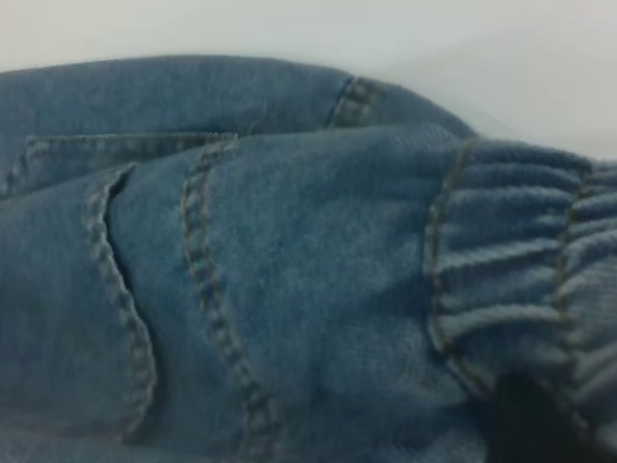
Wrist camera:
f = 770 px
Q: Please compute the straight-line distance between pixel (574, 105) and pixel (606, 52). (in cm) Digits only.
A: 1.5
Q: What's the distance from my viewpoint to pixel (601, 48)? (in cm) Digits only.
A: 20.0
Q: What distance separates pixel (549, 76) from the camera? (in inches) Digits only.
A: 8.1
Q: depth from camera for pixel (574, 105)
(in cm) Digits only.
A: 20.1
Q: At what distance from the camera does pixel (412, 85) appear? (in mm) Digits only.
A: 230
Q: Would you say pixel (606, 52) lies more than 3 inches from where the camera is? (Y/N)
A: Y
